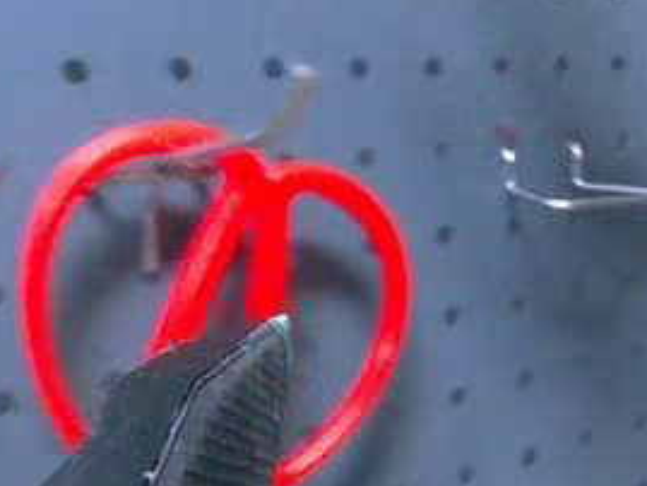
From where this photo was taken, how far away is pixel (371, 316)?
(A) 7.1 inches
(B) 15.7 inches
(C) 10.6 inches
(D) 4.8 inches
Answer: C
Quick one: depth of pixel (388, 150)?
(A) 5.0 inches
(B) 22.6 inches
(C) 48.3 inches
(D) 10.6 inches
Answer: D
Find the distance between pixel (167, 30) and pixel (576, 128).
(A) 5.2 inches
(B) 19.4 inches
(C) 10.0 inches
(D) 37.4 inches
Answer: A
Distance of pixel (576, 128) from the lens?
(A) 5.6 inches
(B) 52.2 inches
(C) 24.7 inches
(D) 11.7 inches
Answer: D
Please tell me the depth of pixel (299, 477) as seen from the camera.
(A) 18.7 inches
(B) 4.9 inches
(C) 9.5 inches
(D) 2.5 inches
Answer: C
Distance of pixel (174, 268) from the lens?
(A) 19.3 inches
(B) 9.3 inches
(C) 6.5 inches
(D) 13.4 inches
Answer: B
